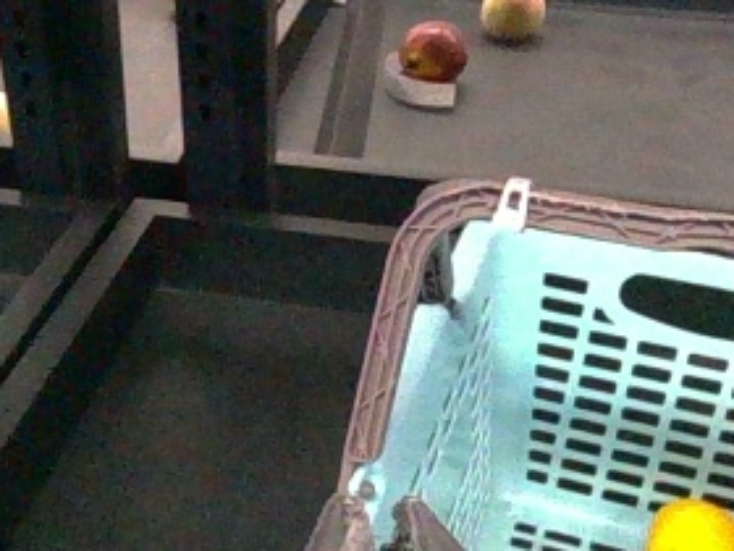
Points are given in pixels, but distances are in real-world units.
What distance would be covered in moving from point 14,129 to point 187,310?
20.5 cm

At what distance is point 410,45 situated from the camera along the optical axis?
124.8 centimetres

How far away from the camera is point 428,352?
0.46 m

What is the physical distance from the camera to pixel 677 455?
0.62 meters

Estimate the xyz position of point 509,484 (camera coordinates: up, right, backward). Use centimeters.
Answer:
(-12.9, 8.7, -65.4)

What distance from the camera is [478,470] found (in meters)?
0.61

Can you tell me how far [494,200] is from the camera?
0.40 m

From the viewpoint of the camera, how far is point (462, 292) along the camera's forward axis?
1.689 ft

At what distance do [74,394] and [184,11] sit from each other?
0.985 ft

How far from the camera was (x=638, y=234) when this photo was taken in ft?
1.26

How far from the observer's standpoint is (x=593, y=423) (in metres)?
0.62

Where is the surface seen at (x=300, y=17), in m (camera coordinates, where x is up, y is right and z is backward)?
(0.325, -0.087, -1.329)

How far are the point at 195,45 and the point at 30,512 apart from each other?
37.3 centimetres

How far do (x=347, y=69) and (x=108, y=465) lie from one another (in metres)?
0.68

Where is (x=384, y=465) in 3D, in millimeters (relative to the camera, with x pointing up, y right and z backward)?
(-74, 6, -407)

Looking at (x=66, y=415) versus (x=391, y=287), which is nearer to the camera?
(x=391, y=287)

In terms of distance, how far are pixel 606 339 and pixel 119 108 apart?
46.3 cm

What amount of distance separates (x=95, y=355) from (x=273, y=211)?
21.5 cm

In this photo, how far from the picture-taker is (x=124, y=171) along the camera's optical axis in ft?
2.92

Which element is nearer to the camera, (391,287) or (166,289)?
(391,287)
